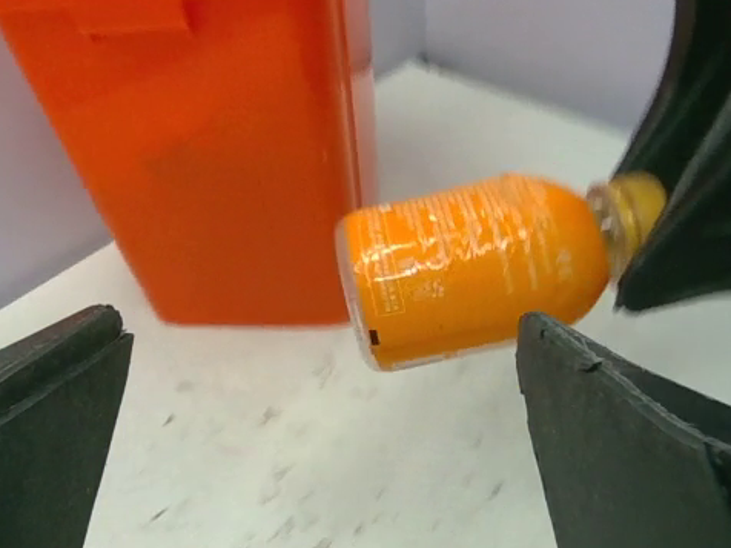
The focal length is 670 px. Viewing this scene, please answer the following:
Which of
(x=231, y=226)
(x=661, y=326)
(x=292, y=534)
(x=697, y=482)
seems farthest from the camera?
(x=661, y=326)

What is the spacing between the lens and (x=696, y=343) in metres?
0.623

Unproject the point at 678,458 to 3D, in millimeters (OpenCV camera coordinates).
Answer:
(37, 22, 80)

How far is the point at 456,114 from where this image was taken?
0.935 meters

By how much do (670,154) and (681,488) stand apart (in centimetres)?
20.2

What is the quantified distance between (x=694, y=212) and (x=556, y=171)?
629 millimetres

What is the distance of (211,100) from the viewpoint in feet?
1.582

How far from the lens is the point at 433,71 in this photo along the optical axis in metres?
1.036

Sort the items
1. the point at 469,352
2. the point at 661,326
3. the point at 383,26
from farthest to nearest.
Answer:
the point at 383,26, the point at 661,326, the point at 469,352

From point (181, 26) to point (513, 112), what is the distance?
59.6cm

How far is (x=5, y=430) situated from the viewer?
0.311 ft

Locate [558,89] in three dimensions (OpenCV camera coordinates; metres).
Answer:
(0.278, -0.267, 0.958)

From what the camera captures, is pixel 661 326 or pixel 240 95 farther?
pixel 661 326

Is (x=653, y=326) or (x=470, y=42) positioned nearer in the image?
(x=653, y=326)

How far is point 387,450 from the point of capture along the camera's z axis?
57.4 cm

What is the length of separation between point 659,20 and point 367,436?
608 millimetres

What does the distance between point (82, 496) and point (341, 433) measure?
0.476 metres

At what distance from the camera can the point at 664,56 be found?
0.821 m

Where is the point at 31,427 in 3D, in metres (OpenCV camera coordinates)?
(-0.052, 0.024, 0.103)

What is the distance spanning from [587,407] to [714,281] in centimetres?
14.4

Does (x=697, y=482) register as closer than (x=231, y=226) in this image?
Yes

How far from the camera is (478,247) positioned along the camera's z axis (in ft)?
0.737

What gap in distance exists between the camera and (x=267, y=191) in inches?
21.55
